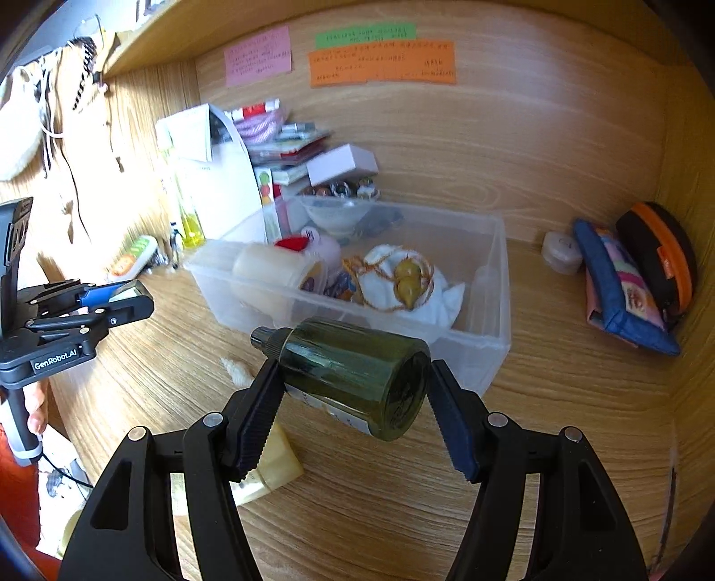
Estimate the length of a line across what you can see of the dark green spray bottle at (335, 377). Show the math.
Real size ≈ 3.6 cm
Endpoints: (328, 410), (347, 323)
Size in the image = √((347 − 328)² + (410 − 323)²) = 89 px
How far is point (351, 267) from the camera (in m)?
0.209
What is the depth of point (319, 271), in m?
0.214
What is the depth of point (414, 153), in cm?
33.4
